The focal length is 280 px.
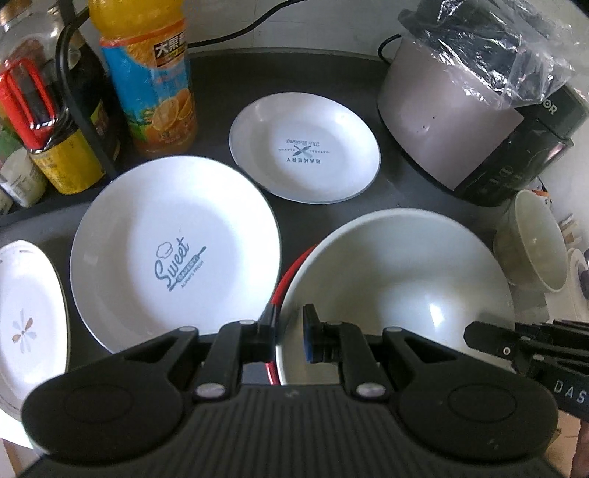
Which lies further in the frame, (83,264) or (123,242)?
(123,242)

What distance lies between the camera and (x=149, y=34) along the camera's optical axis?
0.495 ft

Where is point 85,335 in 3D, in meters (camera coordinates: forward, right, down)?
(0.219, -0.217, 0.095)

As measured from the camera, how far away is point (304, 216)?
12.03 inches

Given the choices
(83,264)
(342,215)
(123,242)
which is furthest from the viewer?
(342,215)

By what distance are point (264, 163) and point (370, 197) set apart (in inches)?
5.35

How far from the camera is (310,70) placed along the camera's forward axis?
390mm

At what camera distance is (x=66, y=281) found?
0.766 feet

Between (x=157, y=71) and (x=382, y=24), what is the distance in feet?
1.248

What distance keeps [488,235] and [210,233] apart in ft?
1.296

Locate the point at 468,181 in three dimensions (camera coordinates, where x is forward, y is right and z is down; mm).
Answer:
(286, 224, -82)

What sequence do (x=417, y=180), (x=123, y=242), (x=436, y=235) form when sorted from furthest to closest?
(x=417, y=180), (x=123, y=242), (x=436, y=235)

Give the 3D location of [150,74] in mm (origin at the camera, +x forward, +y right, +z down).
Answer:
(186, -126, -153)

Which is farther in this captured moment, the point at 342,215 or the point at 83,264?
the point at 342,215

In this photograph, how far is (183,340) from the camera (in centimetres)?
8.8

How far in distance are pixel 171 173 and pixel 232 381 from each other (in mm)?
258

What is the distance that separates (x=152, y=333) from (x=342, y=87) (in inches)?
17.84

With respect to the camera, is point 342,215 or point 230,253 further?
point 342,215

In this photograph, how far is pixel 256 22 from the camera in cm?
23.9

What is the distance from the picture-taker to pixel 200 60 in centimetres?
33.5

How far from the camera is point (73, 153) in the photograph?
20.0cm

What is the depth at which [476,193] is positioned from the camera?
0.292m

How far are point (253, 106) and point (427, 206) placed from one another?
26.7 cm
